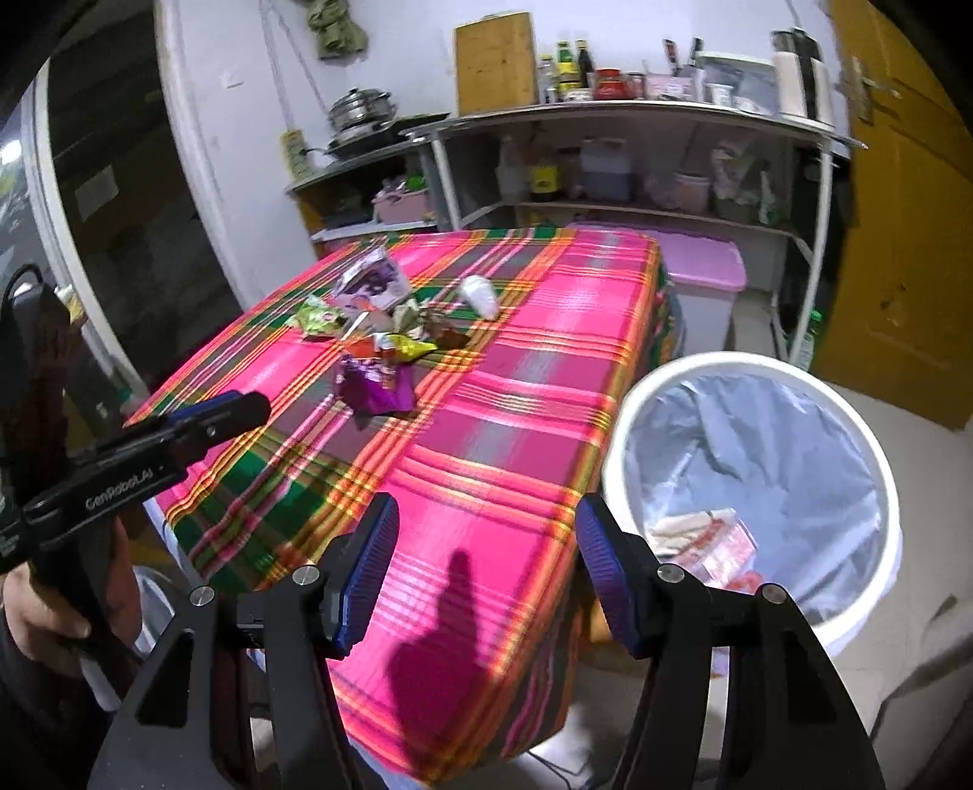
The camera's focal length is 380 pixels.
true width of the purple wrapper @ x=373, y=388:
38 millimetres.
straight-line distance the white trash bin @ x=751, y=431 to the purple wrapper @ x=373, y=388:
326 millimetres.
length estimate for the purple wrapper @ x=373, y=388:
55 millimetres.
